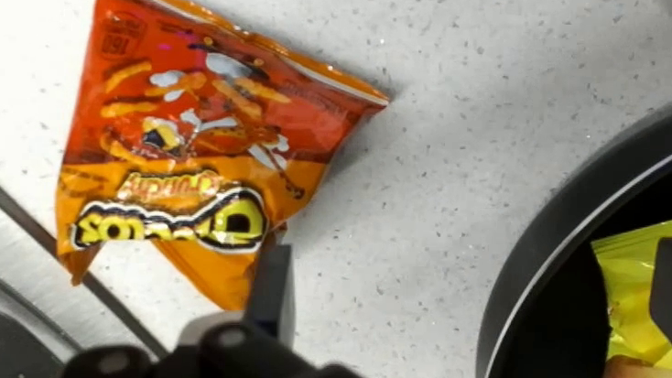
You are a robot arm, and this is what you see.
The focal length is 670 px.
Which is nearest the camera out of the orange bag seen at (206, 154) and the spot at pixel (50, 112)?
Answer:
the orange bag seen at (206, 154)
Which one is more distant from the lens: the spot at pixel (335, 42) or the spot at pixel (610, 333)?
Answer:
the spot at pixel (610, 333)
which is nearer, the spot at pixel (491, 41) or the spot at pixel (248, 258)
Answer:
the spot at pixel (248, 258)
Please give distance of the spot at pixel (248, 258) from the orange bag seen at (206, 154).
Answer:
roughly 40 mm
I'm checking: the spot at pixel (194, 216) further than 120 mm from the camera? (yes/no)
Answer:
yes
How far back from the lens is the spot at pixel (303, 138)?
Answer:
roughly 248 mm
